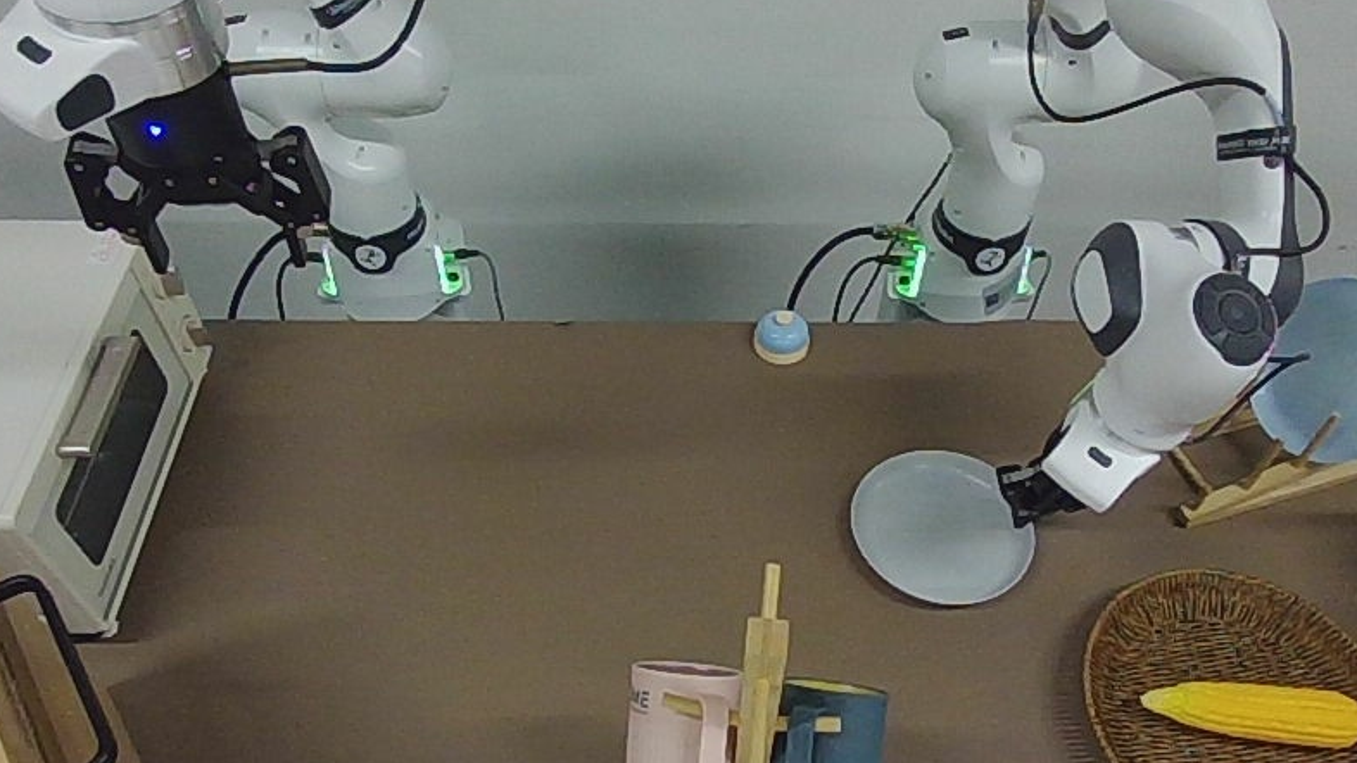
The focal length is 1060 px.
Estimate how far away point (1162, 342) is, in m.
0.782
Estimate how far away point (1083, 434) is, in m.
0.873
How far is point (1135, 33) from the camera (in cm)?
82.4
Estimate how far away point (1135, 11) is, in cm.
80.8
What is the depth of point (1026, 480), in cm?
97.3
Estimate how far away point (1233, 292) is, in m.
0.769
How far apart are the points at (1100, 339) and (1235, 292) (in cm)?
10.3
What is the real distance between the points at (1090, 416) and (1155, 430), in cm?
5.4
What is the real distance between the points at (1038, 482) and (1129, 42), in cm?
37.1
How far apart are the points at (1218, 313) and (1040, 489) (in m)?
0.262
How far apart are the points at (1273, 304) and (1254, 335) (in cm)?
10.8
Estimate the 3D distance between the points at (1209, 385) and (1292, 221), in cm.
18.9
